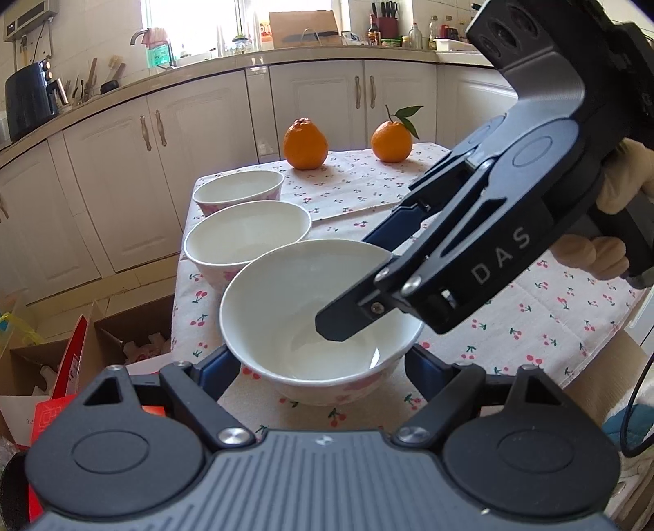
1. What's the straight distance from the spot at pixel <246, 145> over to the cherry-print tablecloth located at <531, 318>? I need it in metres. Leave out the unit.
1.108
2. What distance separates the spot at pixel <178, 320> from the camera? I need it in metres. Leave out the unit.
0.244
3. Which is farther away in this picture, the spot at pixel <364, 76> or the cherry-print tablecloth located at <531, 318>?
spot at pixel <364, 76>
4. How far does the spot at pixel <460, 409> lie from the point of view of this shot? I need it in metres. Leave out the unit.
0.068
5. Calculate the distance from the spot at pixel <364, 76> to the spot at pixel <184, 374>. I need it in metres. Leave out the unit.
1.279
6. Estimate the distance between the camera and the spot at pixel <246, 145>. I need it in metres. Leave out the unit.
1.063
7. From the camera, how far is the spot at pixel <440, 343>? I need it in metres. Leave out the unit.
0.207
